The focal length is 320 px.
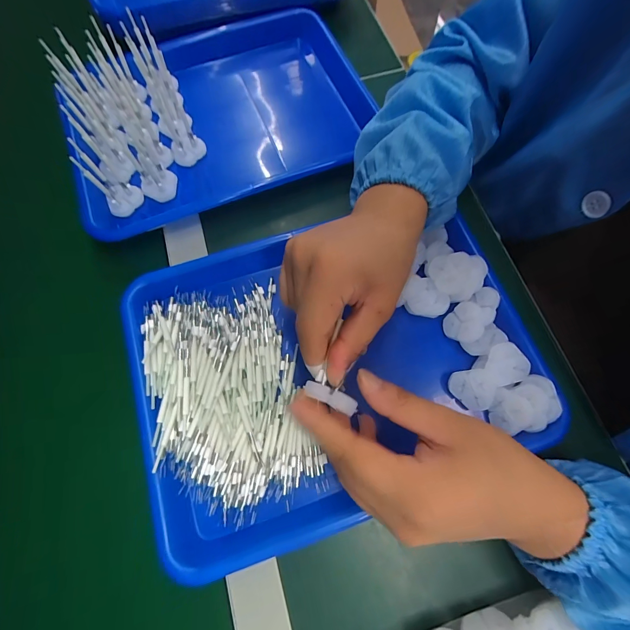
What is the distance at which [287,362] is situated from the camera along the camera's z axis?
0.966 ft

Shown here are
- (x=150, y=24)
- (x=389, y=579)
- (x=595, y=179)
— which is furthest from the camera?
(x=150, y=24)

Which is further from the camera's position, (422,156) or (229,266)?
(229,266)

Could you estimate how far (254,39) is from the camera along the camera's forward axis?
0.42m

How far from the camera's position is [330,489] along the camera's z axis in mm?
264

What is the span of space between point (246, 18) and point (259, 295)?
0.37 meters

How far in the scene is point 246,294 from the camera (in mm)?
314

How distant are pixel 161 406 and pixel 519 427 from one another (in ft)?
0.94

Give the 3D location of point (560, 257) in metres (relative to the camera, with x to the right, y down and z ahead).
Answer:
(0.225, -0.053, 0.298)

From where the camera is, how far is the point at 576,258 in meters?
0.29

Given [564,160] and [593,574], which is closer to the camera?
[593,574]

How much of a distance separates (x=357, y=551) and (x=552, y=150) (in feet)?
1.23

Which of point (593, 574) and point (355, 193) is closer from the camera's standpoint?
point (593, 574)

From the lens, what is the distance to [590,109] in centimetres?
23.0

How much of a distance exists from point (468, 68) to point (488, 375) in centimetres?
27.3

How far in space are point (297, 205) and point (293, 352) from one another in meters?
0.17

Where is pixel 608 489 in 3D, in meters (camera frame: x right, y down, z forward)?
(0.180, 0.107, 0.199)

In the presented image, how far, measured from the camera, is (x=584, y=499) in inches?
7.51

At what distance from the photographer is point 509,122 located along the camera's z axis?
0.30 meters

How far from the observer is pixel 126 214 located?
346mm

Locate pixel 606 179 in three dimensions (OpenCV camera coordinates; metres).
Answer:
(0.212, -0.099, 0.236)

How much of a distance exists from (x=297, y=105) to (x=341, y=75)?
0.12 metres

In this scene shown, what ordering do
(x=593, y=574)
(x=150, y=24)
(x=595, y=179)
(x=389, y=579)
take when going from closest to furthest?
(x=593, y=574) < (x=595, y=179) < (x=389, y=579) < (x=150, y=24)
